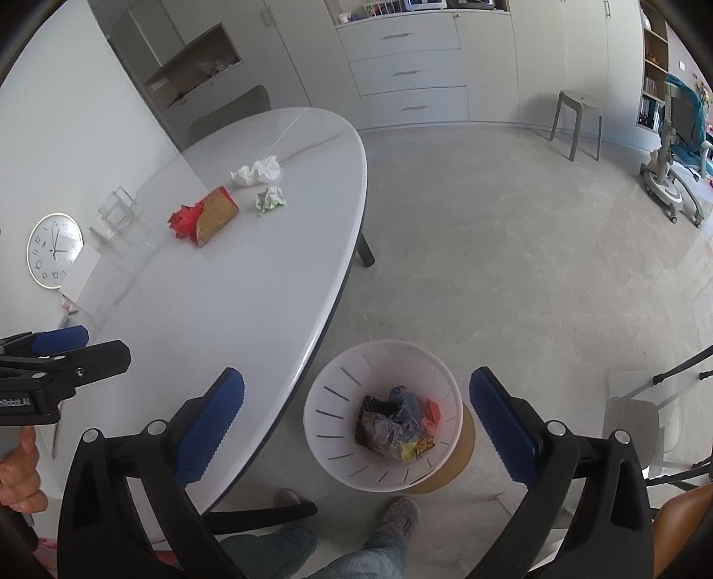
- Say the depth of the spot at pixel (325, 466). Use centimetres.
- Depth: 36.7 cm.
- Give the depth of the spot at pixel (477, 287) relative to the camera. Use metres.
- Roughly 1.023 m from the viewpoint.
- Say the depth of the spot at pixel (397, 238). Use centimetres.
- Looks like 126.8 cm.
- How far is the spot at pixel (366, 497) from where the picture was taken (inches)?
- Depth: 28.7 in.
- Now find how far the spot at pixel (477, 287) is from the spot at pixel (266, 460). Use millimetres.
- Around 1076 mm, point to point.
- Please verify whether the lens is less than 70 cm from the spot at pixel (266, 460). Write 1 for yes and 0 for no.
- 0
